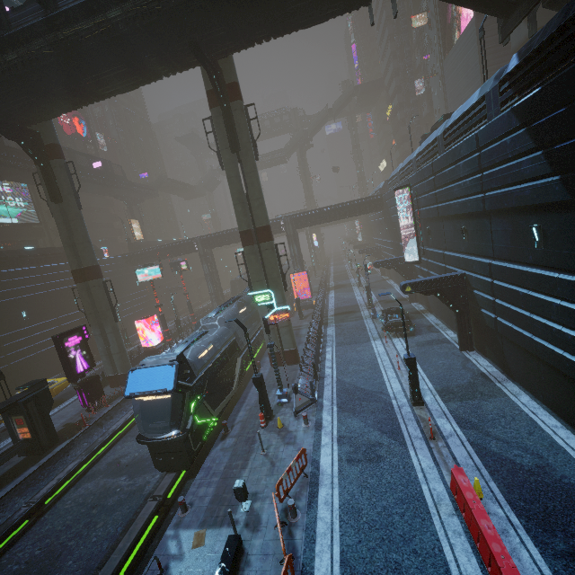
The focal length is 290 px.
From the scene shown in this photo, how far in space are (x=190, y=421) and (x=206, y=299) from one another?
172 feet

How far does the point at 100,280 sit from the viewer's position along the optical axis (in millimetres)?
22453

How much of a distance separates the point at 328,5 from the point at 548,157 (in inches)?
528

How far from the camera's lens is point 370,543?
832 cm

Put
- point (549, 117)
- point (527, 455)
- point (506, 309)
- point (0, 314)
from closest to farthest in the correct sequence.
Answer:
point (549, 117), point (527, 455), point (506, 309), point (0, 314)

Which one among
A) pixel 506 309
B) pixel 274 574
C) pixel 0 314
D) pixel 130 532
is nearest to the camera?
pixel 274 574

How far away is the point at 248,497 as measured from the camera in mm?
10742

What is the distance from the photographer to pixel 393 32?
2093 inches

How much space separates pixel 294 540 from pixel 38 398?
16.9 meters

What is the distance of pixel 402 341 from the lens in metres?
21.0

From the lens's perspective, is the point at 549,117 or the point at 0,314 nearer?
the point at 549,117

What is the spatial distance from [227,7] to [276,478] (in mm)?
21065

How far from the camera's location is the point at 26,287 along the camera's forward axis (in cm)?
3023

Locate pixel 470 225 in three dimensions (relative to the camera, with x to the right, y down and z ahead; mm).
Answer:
(9922, -3340, 15602)

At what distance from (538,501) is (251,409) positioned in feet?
41.0

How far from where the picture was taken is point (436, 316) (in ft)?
80.3

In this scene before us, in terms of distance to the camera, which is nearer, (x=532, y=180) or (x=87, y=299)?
(x=532, y=180)

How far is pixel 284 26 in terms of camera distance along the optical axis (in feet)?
51.3

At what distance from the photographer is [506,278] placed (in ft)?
41.8

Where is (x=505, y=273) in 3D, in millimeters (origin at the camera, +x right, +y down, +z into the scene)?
(9650, -617, 12734)

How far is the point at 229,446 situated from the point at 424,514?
8575 mm

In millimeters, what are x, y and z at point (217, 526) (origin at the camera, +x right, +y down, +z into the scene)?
(-2390, 8187, 9867)

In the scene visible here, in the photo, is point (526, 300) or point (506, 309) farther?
point (506, 309)
